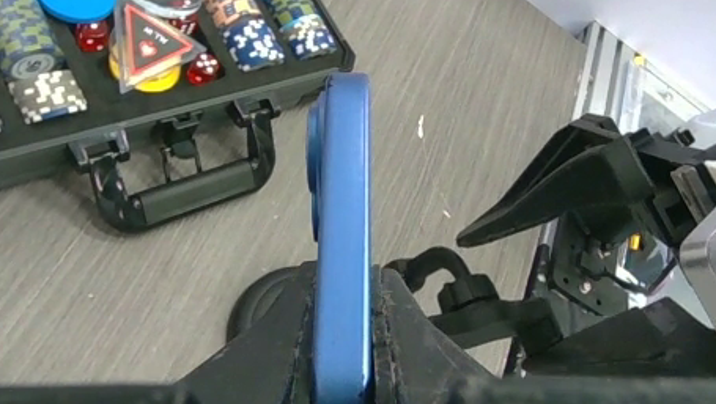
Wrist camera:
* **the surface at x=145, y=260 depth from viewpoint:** 46.2 centimeters.
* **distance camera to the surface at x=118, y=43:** 46.4 centimeters.
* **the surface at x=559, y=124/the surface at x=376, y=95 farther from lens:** The surface at x=559, y=124.
